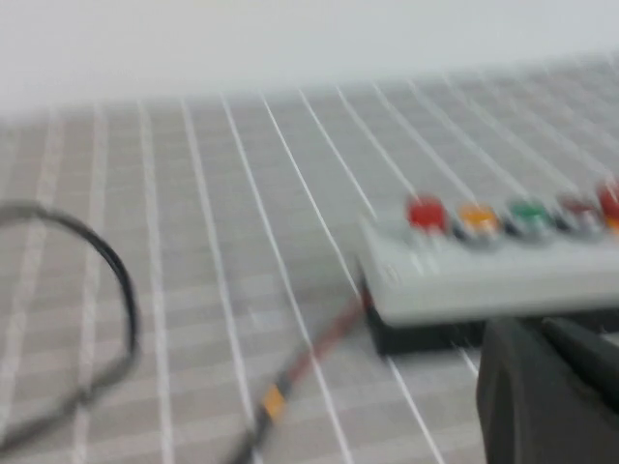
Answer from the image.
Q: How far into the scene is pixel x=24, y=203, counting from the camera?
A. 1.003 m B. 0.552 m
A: B
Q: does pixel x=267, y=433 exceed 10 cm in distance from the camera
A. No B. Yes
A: B
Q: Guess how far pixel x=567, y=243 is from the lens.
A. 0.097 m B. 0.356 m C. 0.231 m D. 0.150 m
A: B
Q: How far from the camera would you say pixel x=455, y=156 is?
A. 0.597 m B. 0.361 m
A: A
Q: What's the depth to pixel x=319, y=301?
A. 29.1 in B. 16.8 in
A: B
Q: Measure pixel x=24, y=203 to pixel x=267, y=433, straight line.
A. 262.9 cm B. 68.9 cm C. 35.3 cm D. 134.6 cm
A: C
